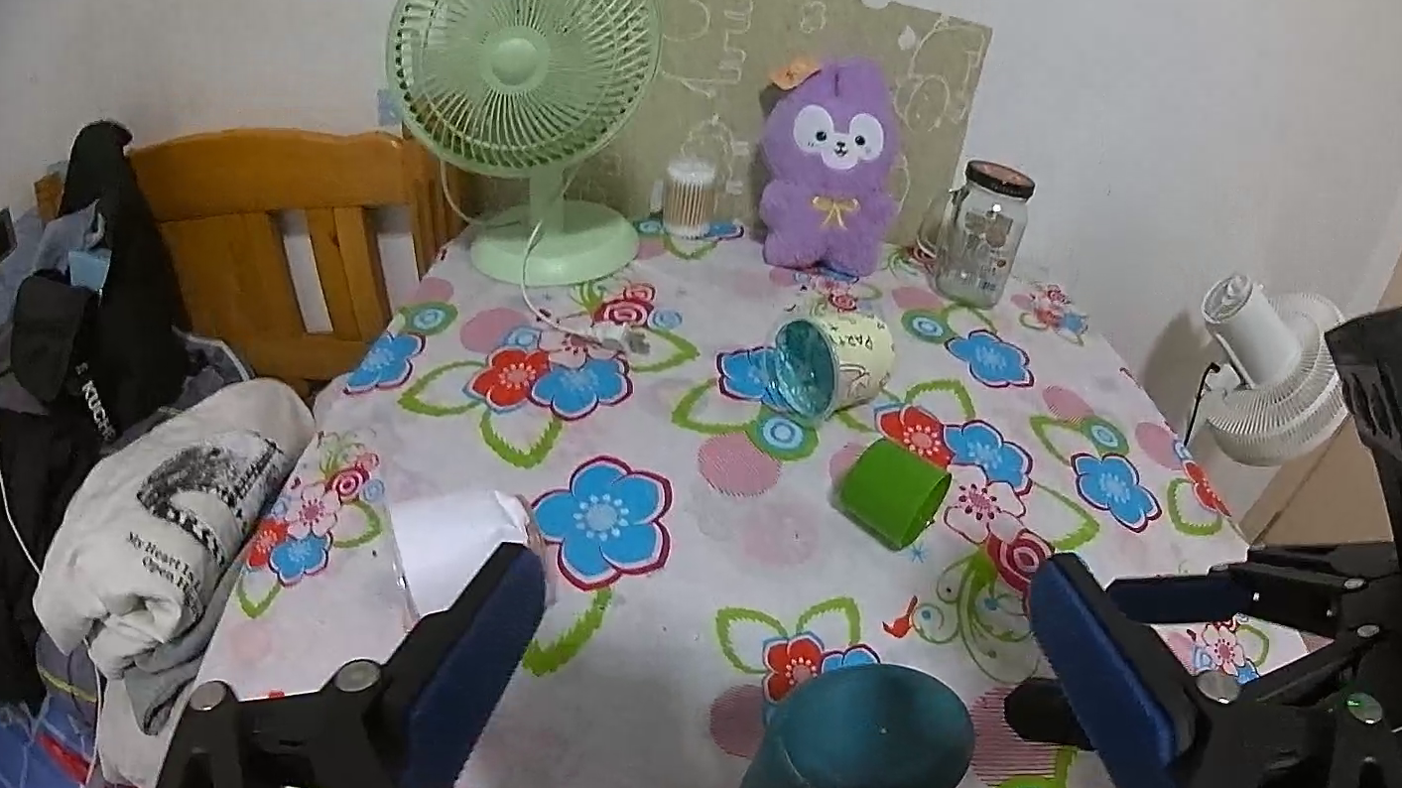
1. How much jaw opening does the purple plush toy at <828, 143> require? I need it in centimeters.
about 12 cm
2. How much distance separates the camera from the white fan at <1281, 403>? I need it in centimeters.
about 64 cm
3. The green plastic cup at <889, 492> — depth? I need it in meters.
about 0.33 m
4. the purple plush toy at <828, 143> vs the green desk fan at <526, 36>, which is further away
the purple plush toy
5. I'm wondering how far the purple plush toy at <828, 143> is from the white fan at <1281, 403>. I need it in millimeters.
about 705 mm
